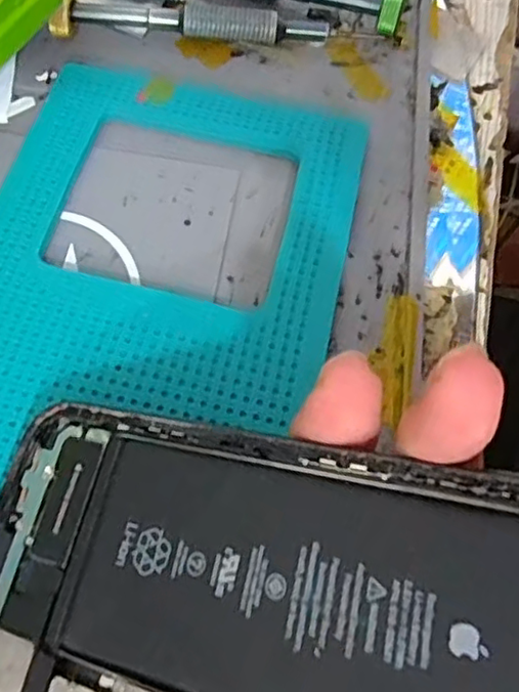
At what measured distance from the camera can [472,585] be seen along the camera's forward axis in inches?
4.71

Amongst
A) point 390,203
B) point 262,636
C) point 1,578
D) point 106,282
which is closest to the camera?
point 262,636

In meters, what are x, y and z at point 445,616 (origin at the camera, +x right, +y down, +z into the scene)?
(0.032, 0.045, 0.120)

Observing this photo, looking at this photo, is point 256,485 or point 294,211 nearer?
point 256,485

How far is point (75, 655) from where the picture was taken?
0.142 metres

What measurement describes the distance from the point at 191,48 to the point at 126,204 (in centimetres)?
7.0

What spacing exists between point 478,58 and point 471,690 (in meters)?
0.212

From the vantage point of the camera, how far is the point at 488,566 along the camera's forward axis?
0.120m

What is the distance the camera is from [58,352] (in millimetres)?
180

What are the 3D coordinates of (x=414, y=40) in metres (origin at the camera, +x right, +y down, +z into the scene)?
(0.059, -0.116, 0.230)

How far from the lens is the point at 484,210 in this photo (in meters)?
0.216

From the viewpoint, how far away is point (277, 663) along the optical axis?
0.414ft

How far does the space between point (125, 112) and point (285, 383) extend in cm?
10.7

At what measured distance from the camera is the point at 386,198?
20.8 centimetres

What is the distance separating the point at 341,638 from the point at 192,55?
191 mm

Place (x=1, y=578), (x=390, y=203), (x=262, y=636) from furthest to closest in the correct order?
1. (x=390, y=203)
2. (x=1, y=578)
3. (x=262, y=636)

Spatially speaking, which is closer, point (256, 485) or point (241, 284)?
point (256, 485)

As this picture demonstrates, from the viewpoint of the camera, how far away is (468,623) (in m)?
0.118

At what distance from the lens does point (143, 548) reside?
0.144 meters

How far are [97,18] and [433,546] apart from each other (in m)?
0.200

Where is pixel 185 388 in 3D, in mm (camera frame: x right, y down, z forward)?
(-20, 11, 179)

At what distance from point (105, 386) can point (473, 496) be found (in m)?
0.099

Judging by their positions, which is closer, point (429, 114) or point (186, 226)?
point (186, 226)
